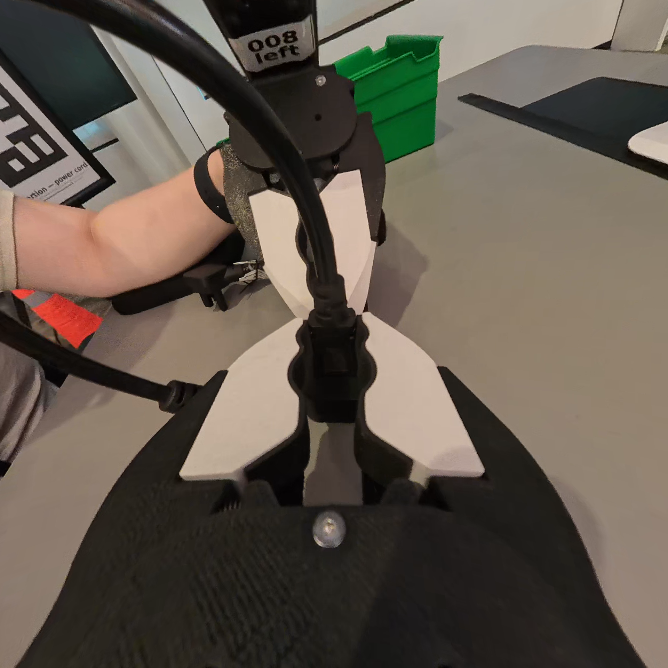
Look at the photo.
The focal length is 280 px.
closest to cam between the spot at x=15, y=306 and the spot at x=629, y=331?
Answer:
the spot at x=629, y=331
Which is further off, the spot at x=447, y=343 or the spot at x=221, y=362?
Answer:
the spot at x=221, y=362
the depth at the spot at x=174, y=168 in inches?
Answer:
91.4 inches
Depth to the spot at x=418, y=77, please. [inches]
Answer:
12.7 inches
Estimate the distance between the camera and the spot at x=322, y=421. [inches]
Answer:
6.4 inches
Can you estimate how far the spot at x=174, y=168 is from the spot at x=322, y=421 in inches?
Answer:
114.1 inches
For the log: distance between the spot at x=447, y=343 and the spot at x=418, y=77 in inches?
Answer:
13.1 inches
